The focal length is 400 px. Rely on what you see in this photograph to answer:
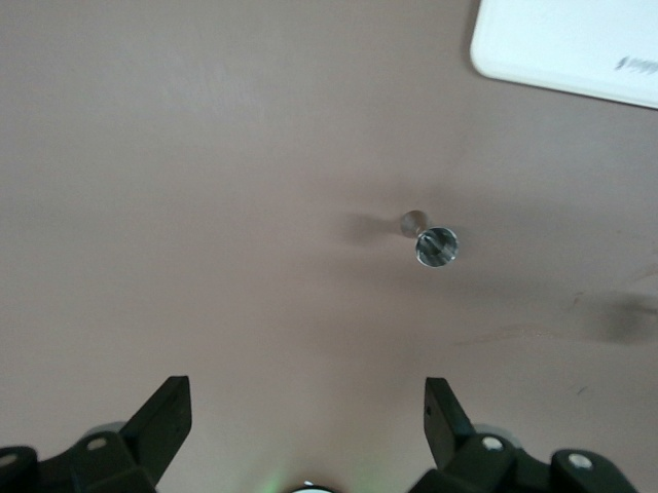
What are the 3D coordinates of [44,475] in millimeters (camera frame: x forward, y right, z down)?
(101, -73, 57)

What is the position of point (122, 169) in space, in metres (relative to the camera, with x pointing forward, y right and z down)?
(0.527, -0.279, -0.108)

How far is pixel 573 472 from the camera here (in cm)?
9.2

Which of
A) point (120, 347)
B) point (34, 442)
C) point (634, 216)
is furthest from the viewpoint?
point (34, 442)

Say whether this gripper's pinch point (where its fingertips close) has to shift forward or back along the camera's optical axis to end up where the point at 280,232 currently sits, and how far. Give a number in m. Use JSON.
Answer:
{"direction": "forward", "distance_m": 0.388}

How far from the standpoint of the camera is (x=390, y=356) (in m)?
0.607

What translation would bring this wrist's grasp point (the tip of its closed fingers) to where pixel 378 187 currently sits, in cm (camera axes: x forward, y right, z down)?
(37.3, 7.3, -14.8)

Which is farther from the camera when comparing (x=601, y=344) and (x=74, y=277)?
(x=601, y=344)

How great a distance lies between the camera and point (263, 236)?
1.819 ft

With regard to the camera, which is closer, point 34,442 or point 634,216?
point 634,216

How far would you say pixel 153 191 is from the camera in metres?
0.536

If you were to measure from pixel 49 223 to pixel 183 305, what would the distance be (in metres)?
0.212

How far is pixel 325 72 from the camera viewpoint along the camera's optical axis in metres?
0.497

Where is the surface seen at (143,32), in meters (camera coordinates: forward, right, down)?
(0.483, -0.231, -0.268)

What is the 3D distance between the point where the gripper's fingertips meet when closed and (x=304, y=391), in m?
0.487

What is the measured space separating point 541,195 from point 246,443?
589 mm

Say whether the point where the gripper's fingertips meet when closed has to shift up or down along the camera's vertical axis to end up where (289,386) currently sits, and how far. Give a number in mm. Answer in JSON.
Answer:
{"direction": "down", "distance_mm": 150}

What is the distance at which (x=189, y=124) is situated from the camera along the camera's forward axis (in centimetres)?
51.3

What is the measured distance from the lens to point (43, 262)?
561 millimetres

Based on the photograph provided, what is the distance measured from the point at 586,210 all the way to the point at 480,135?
0.612ft

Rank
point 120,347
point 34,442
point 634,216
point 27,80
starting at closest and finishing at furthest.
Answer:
point 27,80
point 634,216
point 120,347
point 34,442

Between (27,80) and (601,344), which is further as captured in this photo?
(601,344)

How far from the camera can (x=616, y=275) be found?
1.885ft

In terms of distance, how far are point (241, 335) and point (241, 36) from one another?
405 mm

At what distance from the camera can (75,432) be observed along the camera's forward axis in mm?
640

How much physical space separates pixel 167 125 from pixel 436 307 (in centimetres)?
44.7

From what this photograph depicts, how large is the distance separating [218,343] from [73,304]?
0.714 ft
